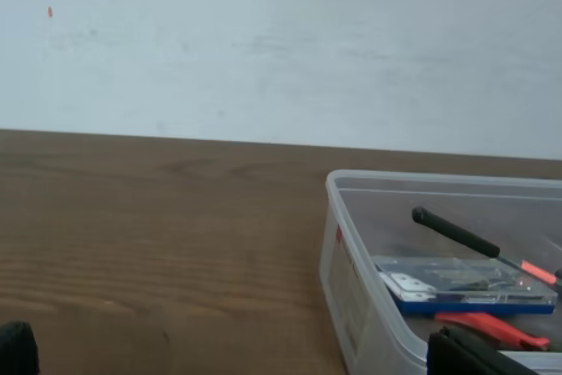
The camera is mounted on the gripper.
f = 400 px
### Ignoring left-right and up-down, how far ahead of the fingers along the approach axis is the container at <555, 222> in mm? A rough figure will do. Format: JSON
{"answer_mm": 254}

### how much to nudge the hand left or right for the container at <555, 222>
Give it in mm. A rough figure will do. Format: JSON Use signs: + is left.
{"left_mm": -297}

